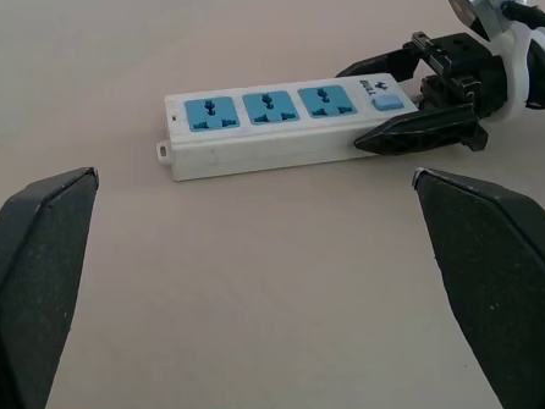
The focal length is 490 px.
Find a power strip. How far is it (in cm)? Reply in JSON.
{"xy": [302, 122], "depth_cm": 31.3}
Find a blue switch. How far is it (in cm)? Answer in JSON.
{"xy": [384, 103], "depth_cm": 32.3}
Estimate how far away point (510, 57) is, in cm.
30.2
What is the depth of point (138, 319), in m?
0.252
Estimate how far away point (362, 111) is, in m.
0.321
